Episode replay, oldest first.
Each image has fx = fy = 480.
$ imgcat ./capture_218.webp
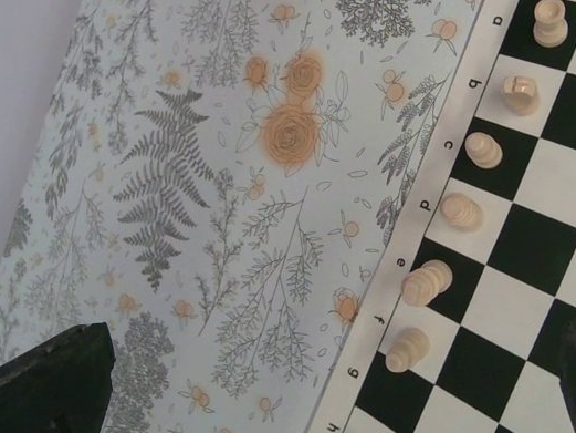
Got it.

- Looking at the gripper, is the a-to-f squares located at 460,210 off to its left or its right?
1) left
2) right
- 2
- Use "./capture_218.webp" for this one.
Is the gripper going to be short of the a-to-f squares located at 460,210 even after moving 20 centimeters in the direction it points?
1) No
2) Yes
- 1
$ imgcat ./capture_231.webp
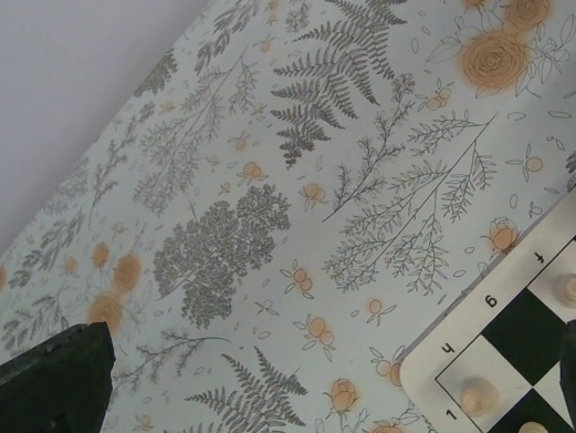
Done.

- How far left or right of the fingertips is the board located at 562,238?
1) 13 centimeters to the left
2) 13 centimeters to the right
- 2
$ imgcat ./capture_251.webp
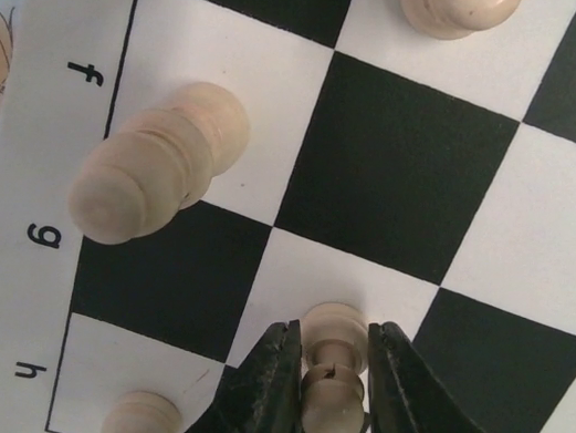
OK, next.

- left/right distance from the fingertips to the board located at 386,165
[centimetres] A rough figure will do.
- 1 centimeter to the right
